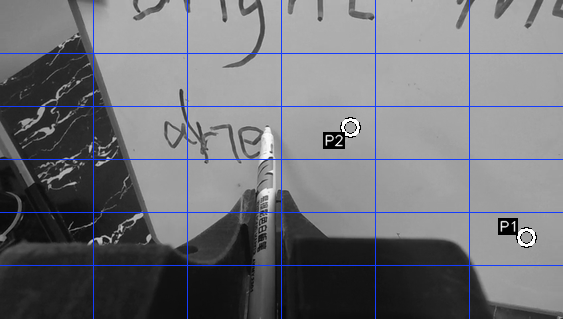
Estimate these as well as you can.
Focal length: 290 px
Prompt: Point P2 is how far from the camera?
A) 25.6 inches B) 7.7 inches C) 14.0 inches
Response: B)

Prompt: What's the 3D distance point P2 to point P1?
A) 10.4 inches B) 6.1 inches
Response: B)

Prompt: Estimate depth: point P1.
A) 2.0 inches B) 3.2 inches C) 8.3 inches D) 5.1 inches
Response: C)

